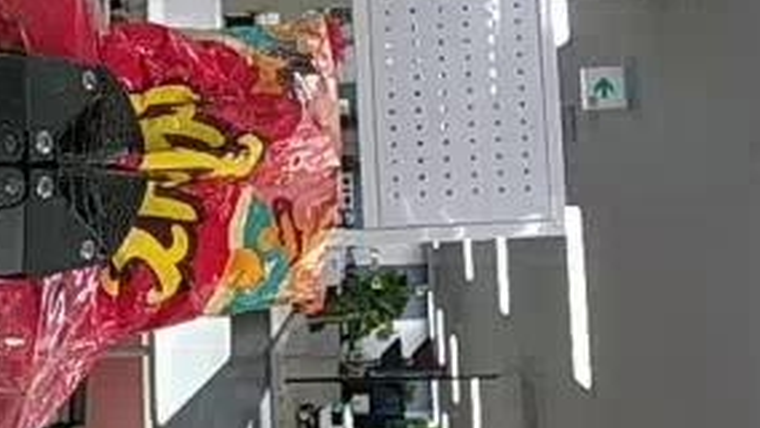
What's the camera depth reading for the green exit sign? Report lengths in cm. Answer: 312.3
